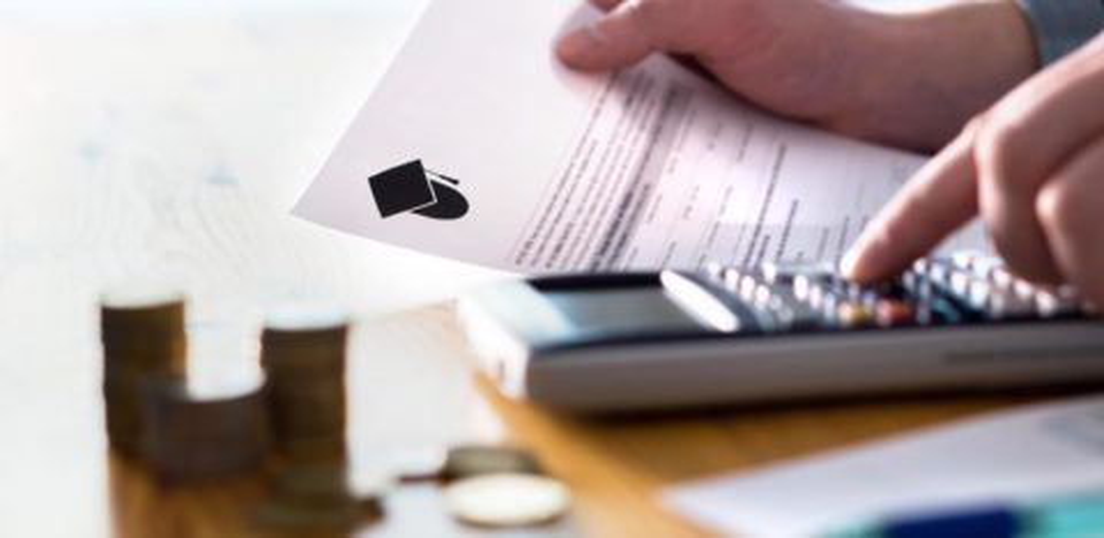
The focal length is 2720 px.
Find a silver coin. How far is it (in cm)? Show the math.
Pixel: (507, 500)
Edge pixels: (445, 500), (569, 500)
Apparent span = 569 − 445 = 124 px
Actual span ≈ 2.4 cm
Distance from the camera = focal length × actual span ÷ apparent span = 2720 × 2.4 ÷ 124 = 52.6 cm
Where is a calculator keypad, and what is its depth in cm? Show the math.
Pixel: (895, 300)
Edge pixels: (707, 272), (1093, 309)
Apparent span = √((1093 − 707)² + (309 − 272)²) = 388 px
Actual span ≈ 8.9 cm
Distance from the camera = focal length × actual span ÷ apparent span = 2720 × 8.9 ÷ 388 = 62.4 cm
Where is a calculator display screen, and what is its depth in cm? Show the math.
Pixel: (622, 311)
Edge pixels: (543, 295), (702, 327)
Apparent span = √((702 − 543)² + (327 − 295)²) = 162 px
Actual span ≈ 3.7 cm
Distance from the camera = focal length × actual span ÷ apparent span = 2720 × 3.7 ÷ 162 = 62.1 cm
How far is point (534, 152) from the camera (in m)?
0.773
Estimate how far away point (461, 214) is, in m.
0.749
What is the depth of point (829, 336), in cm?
59.4
